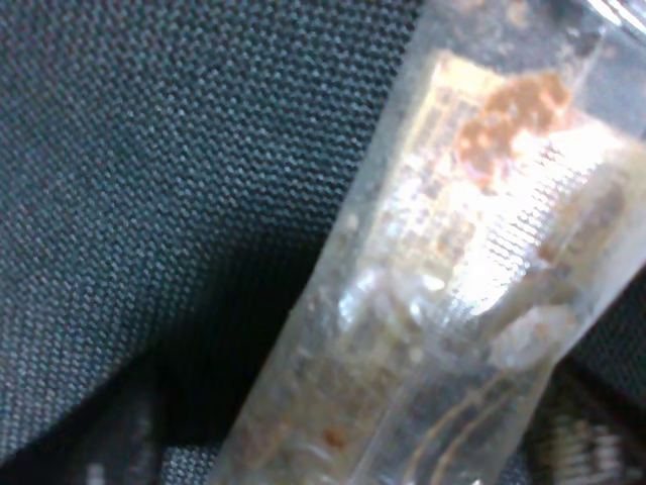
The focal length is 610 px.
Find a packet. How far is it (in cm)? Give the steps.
Location: (453, 274)
Edge pixels: (338, 218), (584, 333)
Span in the image = √((584 − 338)² + (333 − 218)²) = 272 px
Real span ≈ 3.7 cm
Distance = focal length × real span ÷ span in the image = 610 × 3.7 ÷ 272 = 8.3 cm
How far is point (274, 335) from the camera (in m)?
0.118
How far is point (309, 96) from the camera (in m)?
0.101
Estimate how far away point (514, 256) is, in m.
0.079
